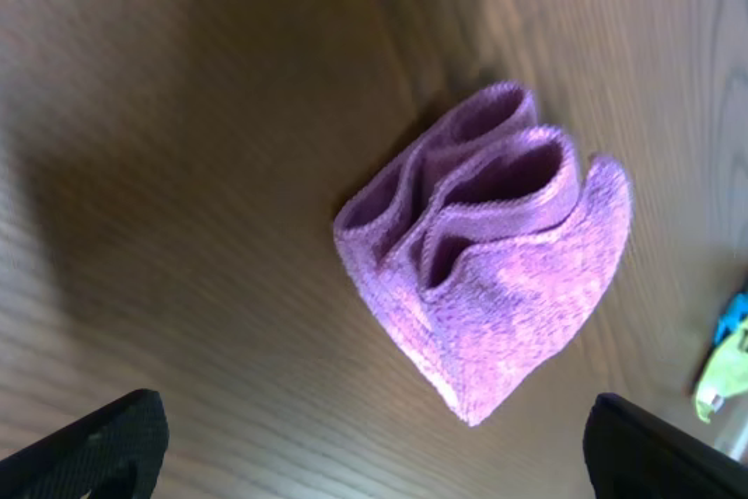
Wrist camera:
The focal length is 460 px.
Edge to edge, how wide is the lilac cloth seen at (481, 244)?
Roughly 9.9 cm.
